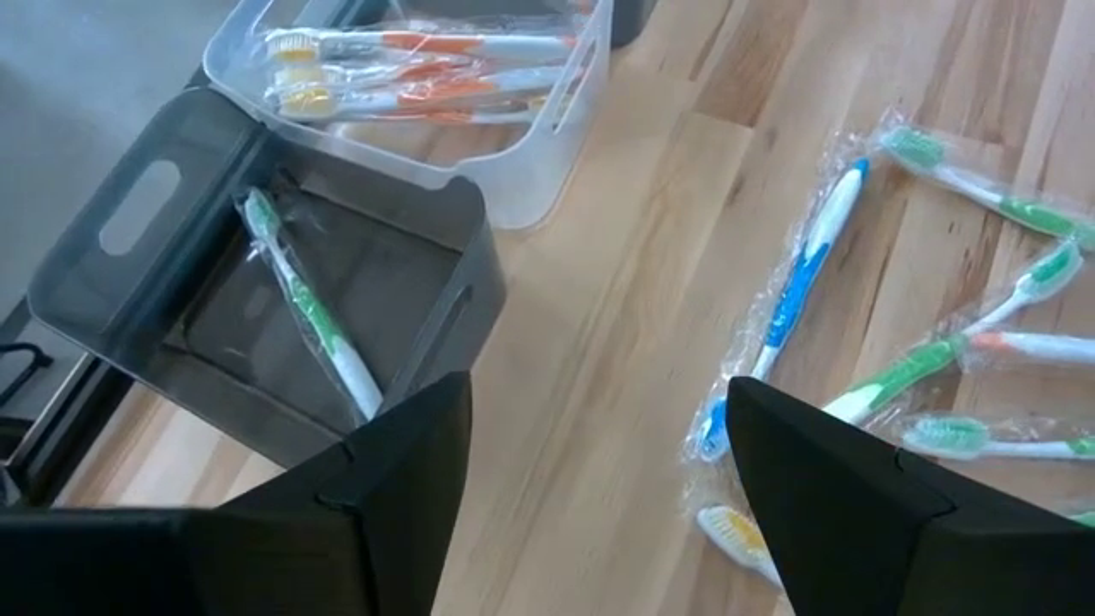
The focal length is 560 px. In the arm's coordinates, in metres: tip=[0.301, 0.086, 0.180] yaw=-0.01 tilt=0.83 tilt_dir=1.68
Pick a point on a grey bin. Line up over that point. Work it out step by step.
Grey bin: pixel (154, 240)
Spot straight below the gripper: (621, 517)
Offset right in the image ≈ -0.244 m
Offset up in the image ≈ 0.140 m
Image right, in the arm's axes = (cos(yaw), sin(yaw)) = (cos(-0.01), sin(-0.01)) = (1.000, -0.010)
Image up, in the arm's axes = (-sin(yaw), cos(yaw)) = (0.010, 1.000)
Move = offset right × image right + offset up × image up = -0.244 × (1.000, -0.010) + 0.140 × (0.010, 1.000) = (-0.243, 0.142) m
New position = tip + move = (0.301, 0.086) + (-0.243, 0.142) = (0.058, 0.228) m
Length of the move = √((-0.243)² + 0.142²) = 0.281 m
Lined up already (within 0.02 m)? 0.281 ≥ 0.02, so no
